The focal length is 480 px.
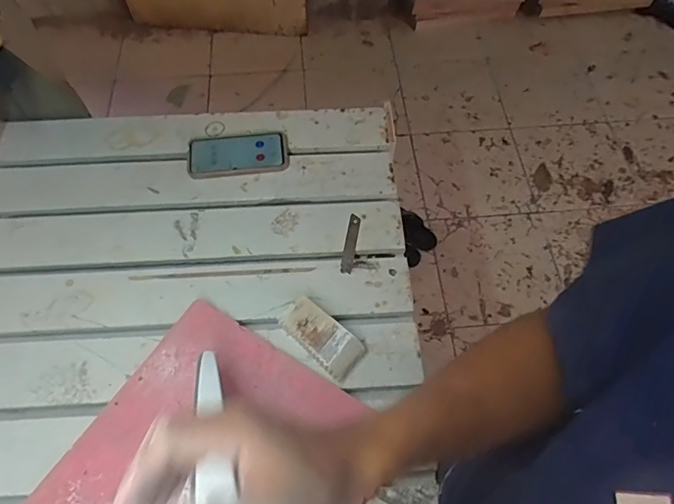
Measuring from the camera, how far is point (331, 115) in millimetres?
859

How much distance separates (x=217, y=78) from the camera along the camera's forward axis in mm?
1954

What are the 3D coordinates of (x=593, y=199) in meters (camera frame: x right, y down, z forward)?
(0.907, -0.185, 1.710)

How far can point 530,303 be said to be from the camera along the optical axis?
1.547 meters

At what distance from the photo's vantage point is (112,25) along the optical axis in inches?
84.60

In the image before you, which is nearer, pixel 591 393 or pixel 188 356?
pixel 591 393

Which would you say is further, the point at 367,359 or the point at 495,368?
the point at 367,359

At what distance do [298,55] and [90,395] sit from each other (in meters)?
1.816

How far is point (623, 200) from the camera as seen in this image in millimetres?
1710

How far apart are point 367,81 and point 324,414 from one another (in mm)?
1601

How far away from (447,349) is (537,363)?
1.129 meters

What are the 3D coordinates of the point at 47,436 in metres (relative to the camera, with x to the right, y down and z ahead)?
(-0.363, 0.232, 0.606)

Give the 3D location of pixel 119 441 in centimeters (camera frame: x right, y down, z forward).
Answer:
(-26.8, 23.4, 59.5)

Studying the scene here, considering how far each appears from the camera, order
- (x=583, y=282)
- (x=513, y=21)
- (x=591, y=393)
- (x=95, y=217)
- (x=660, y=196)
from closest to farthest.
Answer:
(x=591, y=393)
(x=583, y=282)
(x=95, y=217)
(x=660, y=196)
(x=513, y=21)

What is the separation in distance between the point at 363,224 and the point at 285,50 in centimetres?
155.3

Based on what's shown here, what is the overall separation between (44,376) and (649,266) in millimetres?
692

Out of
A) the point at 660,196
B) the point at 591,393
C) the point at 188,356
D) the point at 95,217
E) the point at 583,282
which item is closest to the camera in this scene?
the point at 591,393

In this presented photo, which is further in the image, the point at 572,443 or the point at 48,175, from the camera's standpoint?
the point at 48,175

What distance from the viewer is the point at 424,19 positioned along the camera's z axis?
2026 mm

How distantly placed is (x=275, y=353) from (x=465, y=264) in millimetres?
1098

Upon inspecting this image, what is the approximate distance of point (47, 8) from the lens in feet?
6.657

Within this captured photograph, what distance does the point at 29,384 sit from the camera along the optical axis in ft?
2.090

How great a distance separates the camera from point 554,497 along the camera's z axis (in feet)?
1.080
